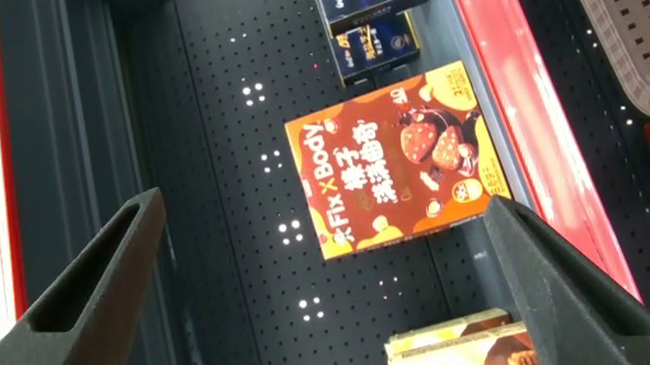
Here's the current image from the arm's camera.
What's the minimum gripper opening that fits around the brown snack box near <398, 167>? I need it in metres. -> 0.167 m
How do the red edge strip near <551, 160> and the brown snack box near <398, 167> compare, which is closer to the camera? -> The red edge strip
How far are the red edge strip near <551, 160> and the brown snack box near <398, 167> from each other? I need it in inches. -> 4.6 in
